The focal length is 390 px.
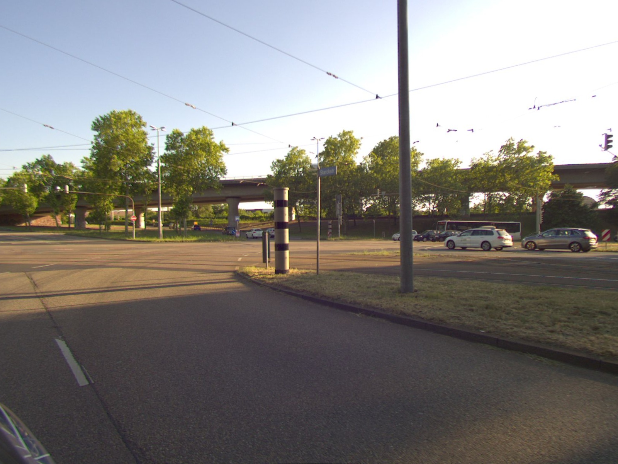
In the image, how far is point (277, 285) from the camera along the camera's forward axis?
8.84m

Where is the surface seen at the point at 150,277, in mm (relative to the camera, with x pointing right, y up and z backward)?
(-4623, -1292, -11345)

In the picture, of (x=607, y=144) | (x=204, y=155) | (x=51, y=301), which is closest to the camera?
(x=51, y=301)

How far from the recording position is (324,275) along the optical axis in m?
9.33

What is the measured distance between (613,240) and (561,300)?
23.0m

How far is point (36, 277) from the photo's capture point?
11.9 metres

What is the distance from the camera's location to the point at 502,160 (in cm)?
7116

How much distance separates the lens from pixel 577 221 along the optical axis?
72.2 m

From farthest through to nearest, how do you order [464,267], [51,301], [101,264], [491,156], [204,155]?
[491,156] → [204,155] → [101,264] → [464,267] → [51,301]

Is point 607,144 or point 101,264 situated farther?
point 607,144

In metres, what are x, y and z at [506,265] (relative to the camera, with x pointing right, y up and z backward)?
(6.08, -1.00, -11.72)

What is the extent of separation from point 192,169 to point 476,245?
151ft

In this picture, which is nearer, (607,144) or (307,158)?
(607,144)

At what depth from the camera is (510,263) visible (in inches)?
495

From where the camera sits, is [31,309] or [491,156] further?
[491,156]

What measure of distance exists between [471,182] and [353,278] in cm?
7407

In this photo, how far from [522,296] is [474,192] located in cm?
7462

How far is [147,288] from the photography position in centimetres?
932

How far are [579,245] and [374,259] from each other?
16379mm

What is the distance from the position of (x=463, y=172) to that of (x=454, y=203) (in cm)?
1406

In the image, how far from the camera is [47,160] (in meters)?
81.0

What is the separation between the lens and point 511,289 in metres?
7.38

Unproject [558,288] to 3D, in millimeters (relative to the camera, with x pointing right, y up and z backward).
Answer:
(4821, -1061, -7350)
